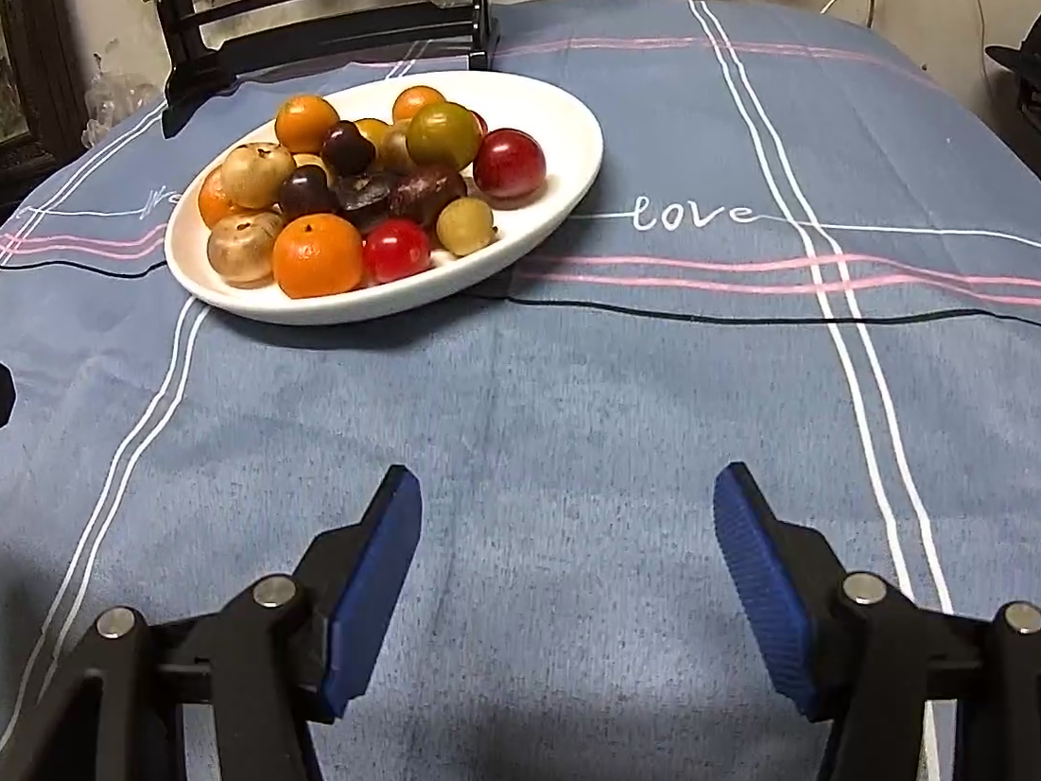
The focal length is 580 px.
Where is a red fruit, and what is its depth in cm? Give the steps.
Position in the image: (512, 164)
Edge pixels: (474, 164), (545, 164)
Apparent size = 545 − 474 = 71 px
Physical size ≈ 3.6 cm
Depth = focal length × physical size ÷ apparent size = 580 × 3.6 ÷ 71 = 29.4 cm
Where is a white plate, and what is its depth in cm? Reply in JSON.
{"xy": [512, 101], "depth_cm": 36.7}
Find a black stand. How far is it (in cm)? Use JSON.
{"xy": [208, 71], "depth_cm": 50.5}
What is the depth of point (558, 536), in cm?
17.6
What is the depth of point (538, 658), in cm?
14.6
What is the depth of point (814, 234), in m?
0.266
